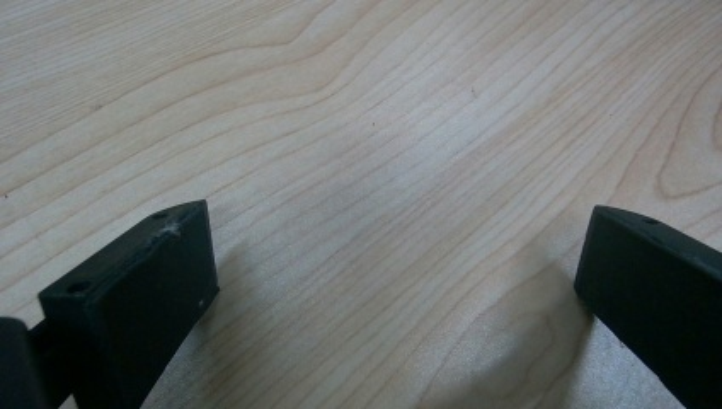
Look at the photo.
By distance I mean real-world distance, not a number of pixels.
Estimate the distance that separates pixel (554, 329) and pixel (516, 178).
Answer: 44 millimetres
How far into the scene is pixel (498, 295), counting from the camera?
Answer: 98 millimetres
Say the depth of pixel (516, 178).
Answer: 112 millimetres
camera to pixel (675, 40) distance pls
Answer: 134 millimetres
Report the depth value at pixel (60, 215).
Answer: 107 millimetres
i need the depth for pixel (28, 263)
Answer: 102 millimetres
